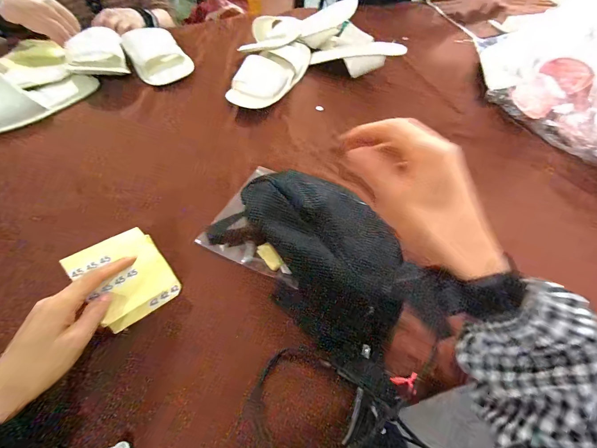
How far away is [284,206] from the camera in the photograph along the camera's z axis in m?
0.422

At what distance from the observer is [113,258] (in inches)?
13.37

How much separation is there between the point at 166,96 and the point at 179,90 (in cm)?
4.1

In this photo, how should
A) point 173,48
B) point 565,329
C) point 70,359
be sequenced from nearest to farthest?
point 565,329 < point 70,359 < point 173,48

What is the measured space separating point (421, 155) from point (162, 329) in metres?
0.339

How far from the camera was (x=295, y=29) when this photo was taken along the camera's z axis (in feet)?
2.384

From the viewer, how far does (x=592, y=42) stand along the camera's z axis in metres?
0.679

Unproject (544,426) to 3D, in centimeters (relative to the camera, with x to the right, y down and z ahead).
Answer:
(17.3, 14.3, 21.3)

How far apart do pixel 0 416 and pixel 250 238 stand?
11.11 inches

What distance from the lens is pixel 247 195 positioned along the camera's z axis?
43.9 centimetres

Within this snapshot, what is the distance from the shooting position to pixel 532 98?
59.8 centimetres

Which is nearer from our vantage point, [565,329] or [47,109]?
[565,329]

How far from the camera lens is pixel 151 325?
355mm

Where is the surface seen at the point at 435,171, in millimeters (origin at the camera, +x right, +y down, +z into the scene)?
(107, -41, 235)

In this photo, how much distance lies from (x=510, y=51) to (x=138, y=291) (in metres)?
0.941

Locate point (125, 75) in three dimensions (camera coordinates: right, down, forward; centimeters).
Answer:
(-36.7, -31.4, 63.8)

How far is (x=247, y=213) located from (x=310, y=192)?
9.6 cm

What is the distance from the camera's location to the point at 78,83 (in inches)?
24.20

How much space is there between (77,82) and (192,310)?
0.564 meters

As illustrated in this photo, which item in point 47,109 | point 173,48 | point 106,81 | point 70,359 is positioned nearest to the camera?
point 70,359

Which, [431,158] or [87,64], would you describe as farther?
[87,64]

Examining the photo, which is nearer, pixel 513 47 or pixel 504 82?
pixel 504 82

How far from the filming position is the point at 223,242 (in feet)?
1.394
